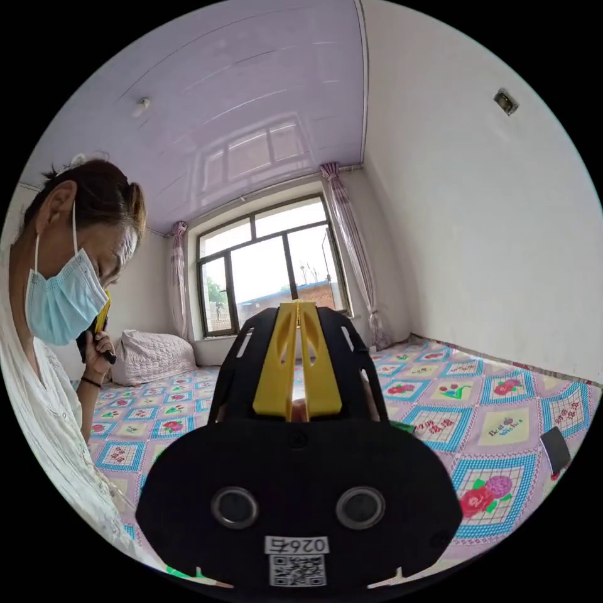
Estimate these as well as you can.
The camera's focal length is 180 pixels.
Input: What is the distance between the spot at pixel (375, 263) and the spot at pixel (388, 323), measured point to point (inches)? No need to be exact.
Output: Just about 38in.
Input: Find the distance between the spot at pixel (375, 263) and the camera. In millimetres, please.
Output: Estimated at 2628mm.
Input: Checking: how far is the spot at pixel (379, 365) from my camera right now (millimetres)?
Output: It's 1872mm away.
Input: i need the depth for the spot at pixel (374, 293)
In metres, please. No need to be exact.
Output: Maybe 2.60m.
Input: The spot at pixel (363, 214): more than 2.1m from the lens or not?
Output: yes
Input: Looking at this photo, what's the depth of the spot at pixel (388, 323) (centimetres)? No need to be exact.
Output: The spot at pixel (388, 323) sits about 263cm away.
